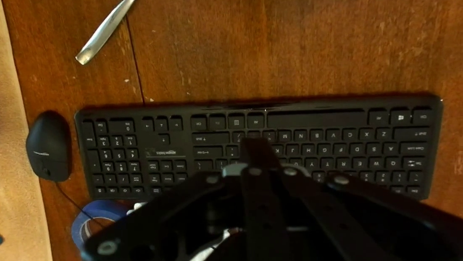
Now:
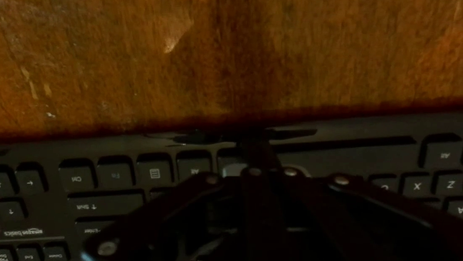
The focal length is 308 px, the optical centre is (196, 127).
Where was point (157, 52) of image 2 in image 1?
[242, 65]
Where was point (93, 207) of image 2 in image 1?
[204, 139]
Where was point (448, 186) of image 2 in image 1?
[383, 134]
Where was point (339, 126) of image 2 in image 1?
[327, 103]
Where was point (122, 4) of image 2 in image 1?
[229, 44]
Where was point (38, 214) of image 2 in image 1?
[175, 142]
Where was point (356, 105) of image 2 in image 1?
[336, 93]
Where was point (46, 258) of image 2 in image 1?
[174, 167]
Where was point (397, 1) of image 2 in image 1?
[351, 46]
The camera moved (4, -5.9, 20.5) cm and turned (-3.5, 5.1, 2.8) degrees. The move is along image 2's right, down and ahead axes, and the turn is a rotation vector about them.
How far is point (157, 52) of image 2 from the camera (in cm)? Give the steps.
Same point in image 1: (242, 65)
Lens distortion: small
Without the rotation = (242, 65) rotated by (3.5, -5.1, -2.8) degrees = (211, 44)
Disparity in x = 211 − 157 = 54 px
Pixels from centre = 211 − 196 = 15 px
Depth = (focal length × move right − pixels from centre × move ahead) / disparity = (308 × 4 − 15 × 20.5) / 54 = (1232 − 307.5) / 54 = 924.5 / 54 = 17.1 cm
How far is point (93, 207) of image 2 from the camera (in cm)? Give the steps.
Same point in image 1: (204, 139)
Lens distortion: small
Without the rotation = (204, 139) rotated by (3.5, -5.1, -2.8) degrees = (177, 120)
Disparity in y = 120 − 207 = -87 px
Pixels from centre = 120 − 127 = -7 px
Depth = (focal length × move down − pixels from centre × move ahead) / disparity = (308 × (-5.9) − (-7) × 20.5) / (-87) = (-1817.2 − (-143.5)) / (-87) = -1673.7 / (-87) = 19.2 cm
